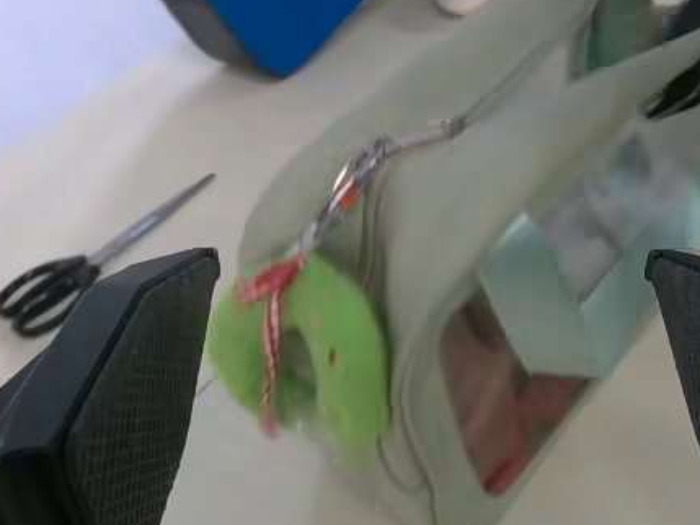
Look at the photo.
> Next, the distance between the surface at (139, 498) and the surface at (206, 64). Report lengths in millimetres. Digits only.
597
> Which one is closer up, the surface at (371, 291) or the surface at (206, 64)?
surface at (371, 291)
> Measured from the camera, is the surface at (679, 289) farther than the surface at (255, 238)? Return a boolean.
false
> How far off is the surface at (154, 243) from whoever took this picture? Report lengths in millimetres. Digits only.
443
